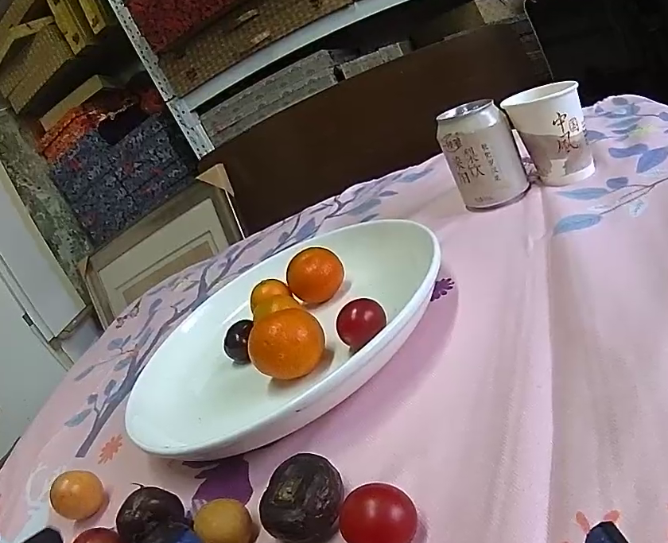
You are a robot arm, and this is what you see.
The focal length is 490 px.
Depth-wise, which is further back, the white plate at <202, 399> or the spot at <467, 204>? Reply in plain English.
Comparing the white plate at <202, 399> with the spot at <467, 204>, the object at greater depth is the spot at <467, 204>.

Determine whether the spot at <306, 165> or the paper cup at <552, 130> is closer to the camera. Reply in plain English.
Comparing the spot at <306, 165> and the paper cup at <552, 130>, the smaller distance from the camera belongs to the paper cup at <552, 130>.

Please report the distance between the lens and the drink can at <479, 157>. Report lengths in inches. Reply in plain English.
The distance between the lens and the drink can at <479, 157> is 15.7 in.

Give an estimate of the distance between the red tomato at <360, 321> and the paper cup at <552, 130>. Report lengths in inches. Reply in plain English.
The actual distance between the red tomato at <360, 321> and the paper cup at <552, 130> is close to 9.5 in.

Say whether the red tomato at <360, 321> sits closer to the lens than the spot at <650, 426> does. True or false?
false

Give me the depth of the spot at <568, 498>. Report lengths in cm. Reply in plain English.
The spot at <568, 498> lies at roughly 14.5 cm from the camera.

